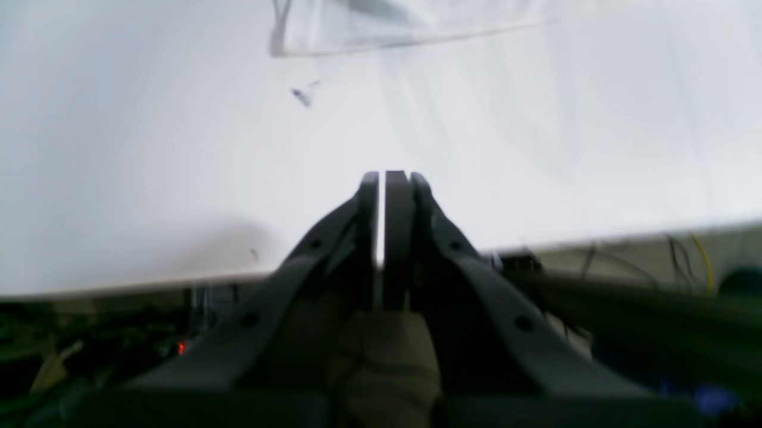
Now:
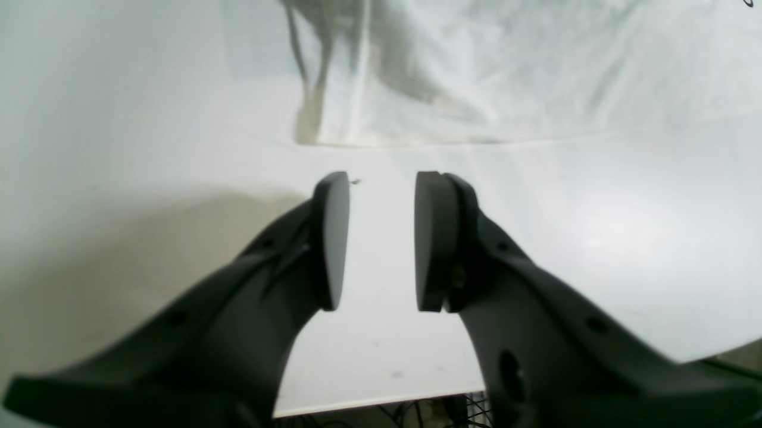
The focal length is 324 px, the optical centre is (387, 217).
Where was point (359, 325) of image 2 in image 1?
[319, 191]
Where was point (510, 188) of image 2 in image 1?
[447, 74]
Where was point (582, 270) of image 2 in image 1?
[517, 140]
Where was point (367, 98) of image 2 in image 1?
[324, 13]
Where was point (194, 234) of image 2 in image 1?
[193, 126]
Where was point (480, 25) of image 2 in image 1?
out of view
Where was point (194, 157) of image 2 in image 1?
[194, 69]
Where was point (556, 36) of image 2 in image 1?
out of view
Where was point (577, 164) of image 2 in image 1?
[510, 50]
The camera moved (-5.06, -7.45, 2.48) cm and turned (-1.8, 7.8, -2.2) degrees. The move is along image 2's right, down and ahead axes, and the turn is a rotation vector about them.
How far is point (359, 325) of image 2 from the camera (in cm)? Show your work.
Same point in image 1: (319, 191)
Lens distortion: small
With the camera's turn undone = (319, 191) rotated by (1.8, -7.8, 2.2) degrees = (272, 176)
Parallax in y = 176 − 325 = -149 px
Pixels from centre = 176 − 217 = -41 px
Depth = (focal length × move down − pixels from centre × move ahead) / parallax = (324 × (-7.45) − (-41) × 2.48) / (-149) = (-2413.8 − (-101.68)) / (-149) = -2312.12 / (-149) = 15.5 cm
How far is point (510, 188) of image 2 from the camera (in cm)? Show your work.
Same point in image 1: (447, 74)
Lens distortion: small
With the camera's turn undone = (447, 74) rotated by (1.8, -7.8, 2.2) degrees = (408, 66)
Parallax in y = 66 − 188 = -122 px
Pixels from centre = 66 − 217 = -151 px
Depth = (focal length × move down − pixels from centre × move ahead) / parallax = (324 × (-7.45) − (-151) × 2.48) / (-122) = (-2413.8 − (-374.48)) / (-122) = -2039.32 / (-122) = 16.7 cm
